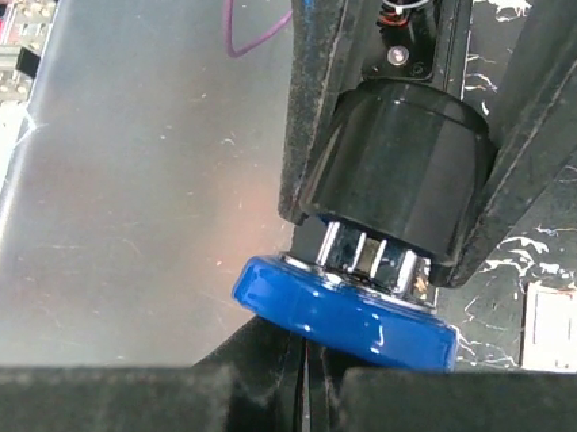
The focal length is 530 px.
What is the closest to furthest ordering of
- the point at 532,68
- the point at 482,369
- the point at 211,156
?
the point at 532,68
the point at 482,369
the point at 211,156

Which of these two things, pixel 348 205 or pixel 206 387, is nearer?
pixel 206 387

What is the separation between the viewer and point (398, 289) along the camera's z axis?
86mm

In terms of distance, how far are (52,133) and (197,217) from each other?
240mm

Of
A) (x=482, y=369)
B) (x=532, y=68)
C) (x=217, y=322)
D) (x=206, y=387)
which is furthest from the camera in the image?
(x=217, y=322)

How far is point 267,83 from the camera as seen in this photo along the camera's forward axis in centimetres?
55.5

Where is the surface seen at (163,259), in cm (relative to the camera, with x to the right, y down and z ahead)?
(-12.9, 4.5, 55.7)

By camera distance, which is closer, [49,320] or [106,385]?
[106,385]

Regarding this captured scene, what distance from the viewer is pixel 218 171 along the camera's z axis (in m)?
0.55

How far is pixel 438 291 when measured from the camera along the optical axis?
45.0 centimetres

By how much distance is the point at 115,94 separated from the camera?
629mm

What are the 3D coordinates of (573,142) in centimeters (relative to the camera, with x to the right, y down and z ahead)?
(4.3, -1.1, 7.7)

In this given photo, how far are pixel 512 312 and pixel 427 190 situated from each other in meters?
0.39

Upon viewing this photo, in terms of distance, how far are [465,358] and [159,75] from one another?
441 mm

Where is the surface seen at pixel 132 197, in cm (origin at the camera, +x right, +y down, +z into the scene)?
(-17.1, -2.1, 58.8)

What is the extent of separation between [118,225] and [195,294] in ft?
0.41

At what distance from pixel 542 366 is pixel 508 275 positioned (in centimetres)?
7.5

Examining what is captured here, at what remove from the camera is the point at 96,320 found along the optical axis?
0.57 m

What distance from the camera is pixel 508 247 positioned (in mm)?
438

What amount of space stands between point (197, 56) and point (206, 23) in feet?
0.13

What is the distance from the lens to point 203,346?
20.46 inches

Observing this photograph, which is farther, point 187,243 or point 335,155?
point 187,243

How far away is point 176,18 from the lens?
61.9cm
